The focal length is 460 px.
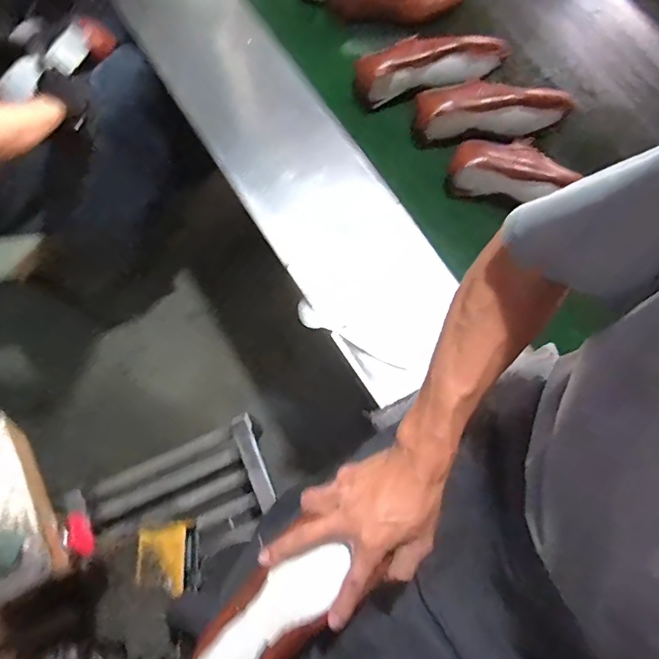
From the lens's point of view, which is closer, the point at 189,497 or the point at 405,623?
the point at 405,623

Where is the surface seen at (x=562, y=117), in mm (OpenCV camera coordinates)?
(412, -375, 810)

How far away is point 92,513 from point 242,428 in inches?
15.19

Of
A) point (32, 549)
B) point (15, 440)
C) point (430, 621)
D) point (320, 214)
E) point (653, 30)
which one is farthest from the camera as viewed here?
point (653, 30)

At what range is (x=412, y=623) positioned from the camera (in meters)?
0.51

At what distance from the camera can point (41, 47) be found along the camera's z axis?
0.85 metres

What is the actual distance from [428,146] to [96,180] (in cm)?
68.9

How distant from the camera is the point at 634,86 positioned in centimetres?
92.0

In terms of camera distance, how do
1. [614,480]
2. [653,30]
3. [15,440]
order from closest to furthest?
[614,480] → [15,440] → [653,30]

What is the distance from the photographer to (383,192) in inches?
31.67

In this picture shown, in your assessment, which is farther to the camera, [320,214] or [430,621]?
[320,214]

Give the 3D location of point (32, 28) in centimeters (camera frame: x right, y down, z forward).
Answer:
(-56.6, -57.4, 87.3)

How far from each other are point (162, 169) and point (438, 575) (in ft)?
3.02

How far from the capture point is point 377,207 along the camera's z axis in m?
0.80

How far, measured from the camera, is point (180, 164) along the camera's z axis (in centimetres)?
100.1

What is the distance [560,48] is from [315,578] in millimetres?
1106

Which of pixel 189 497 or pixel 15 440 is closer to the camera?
pixel 15 440

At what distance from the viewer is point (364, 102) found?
2.845 feet

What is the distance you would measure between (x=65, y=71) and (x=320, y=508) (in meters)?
0.89

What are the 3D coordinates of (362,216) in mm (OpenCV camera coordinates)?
(57, -196, 795)

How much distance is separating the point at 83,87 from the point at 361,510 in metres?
0.91

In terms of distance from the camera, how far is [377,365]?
0.71m

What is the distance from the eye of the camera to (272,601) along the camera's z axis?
46.7 cm
